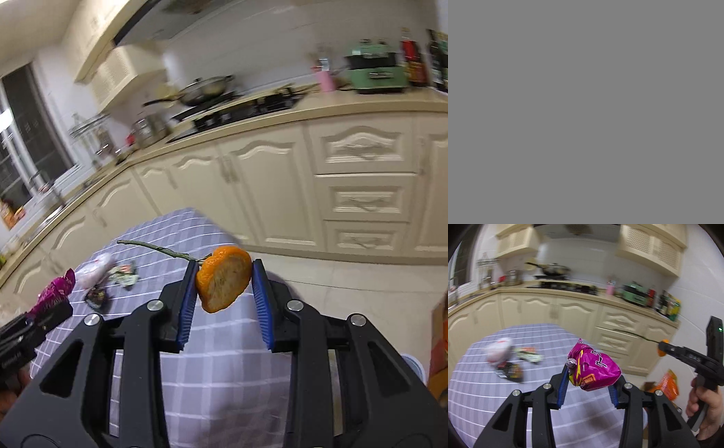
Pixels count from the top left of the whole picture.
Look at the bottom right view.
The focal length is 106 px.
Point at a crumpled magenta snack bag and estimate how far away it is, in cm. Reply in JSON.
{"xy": [594, 370], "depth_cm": 8.2}
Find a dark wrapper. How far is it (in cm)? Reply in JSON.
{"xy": [510, 372], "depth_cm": 20.1}
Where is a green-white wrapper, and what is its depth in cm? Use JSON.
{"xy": [529, 355], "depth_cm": 26.7}
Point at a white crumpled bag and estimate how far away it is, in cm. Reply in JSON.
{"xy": [497, 350], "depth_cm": 20.6}
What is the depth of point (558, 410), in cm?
16.9
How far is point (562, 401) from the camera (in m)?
0.07
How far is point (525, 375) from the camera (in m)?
0.22
